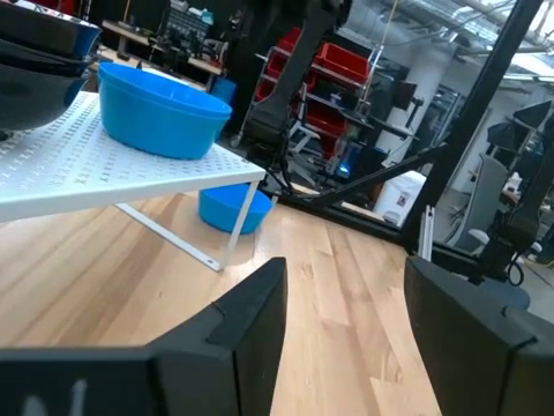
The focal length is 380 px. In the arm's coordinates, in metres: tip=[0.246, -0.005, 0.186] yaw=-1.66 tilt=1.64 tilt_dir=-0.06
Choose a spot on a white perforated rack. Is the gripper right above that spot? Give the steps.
White perforated rack: at (59, 169)
Going straight down, the gripper lands: below the picture
Error right in the picture ≈ -0.162 m
Error up in the picture ≈ 0.130 m
Picture right, in the arm's axes = (cos(yaw), sin(yaw)) = (cos(-1.66), sin(-1.66)) = (-0.089, -0.996)
Picture up, in the arm's axes = (-sin(yaw), cos(yaw)) = (0.996, -0.089)
Move = error right * picture right + error up * picture up = -0.162 * (-0.089, -0.996) + 0.130 * (0.996, -0.089) = (0.144, 0.150) m
Goal = tip + move = (0.246, -0.005) + (0.144, 0.150) = (0.390, 0.145) m
Length of the move = sqrt(0.144^2 + 0.150^2) = 0.208 m
Lined up (within 0.02 m)? 0.208 >= 0.02, so no
